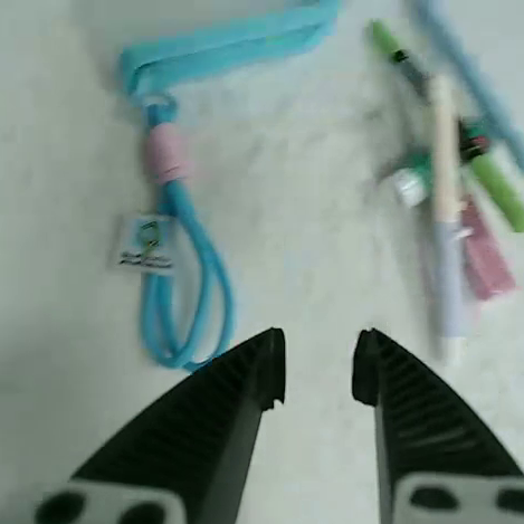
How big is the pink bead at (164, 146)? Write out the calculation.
Physical size ≈ 2.8 cm
Edges: (160, 125), (171, 180)
Apparent size = √((171 − 160)² + (180 − 125)²) = 56 px
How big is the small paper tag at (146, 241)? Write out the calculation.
Physical size ≈ 2.7 cm
Edges: (143, 270), (150, 215)
Apparent size = √((150 − 143)² + (270 − 215)²) = 55 px
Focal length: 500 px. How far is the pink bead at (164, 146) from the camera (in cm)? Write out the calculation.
Distance = focal length × physical size ÷ apparent size = 500 × 2.8 ÷ 56 = 25.0 cm
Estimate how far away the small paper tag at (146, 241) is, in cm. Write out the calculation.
Distance = focal length × physical size ÷ apparent size = 500 × 2.7 ÷ 55 = 24.5 cm
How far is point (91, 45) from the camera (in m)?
0.255
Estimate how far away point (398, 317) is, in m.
0.252
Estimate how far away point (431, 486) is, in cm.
7.7
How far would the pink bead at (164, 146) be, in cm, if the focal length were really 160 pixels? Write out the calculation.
Distance = focal length × physical size ÷ apparent size = 160 × 2.8 ÷ 56 = 8.0 cm
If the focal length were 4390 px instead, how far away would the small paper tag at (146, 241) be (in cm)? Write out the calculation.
Distance = focal length × physical size ÷ apparent size = 4390 × 2.7 ÷ 55 = 215.5 cm
